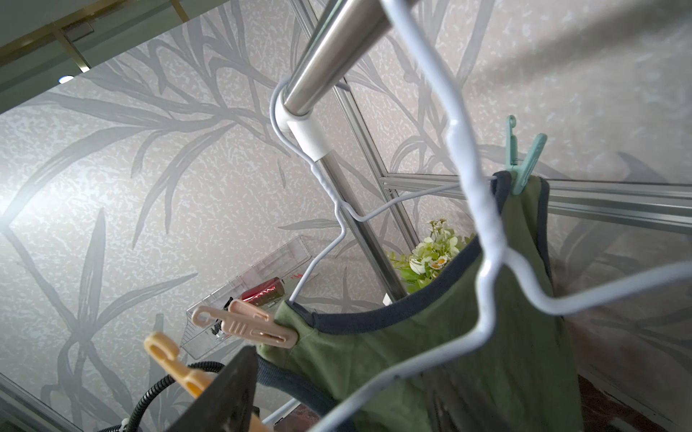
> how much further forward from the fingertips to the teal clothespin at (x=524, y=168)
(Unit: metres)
0.175
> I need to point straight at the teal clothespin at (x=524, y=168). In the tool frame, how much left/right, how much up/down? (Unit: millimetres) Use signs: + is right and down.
+184, -21
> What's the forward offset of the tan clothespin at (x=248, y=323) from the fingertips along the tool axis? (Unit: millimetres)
62
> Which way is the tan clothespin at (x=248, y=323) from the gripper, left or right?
left
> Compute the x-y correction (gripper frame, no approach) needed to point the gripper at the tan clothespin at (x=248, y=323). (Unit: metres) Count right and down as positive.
-0.066, +0.054
